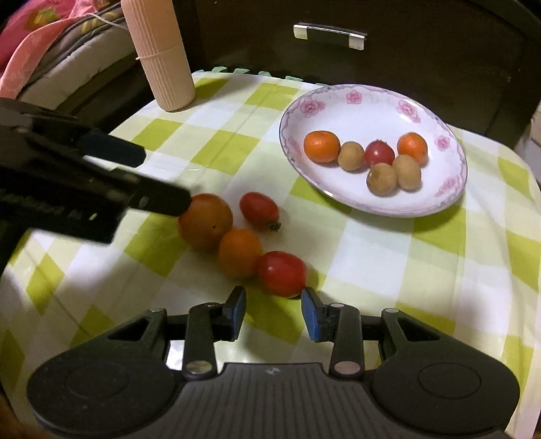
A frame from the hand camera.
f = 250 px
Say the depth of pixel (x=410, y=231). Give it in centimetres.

18.9

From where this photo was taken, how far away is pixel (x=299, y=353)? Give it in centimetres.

15.5

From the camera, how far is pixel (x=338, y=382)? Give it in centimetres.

5.1

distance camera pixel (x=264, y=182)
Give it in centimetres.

22.7

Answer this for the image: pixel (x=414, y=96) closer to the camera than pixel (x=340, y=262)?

No.

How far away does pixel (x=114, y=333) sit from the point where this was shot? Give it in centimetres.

6.5

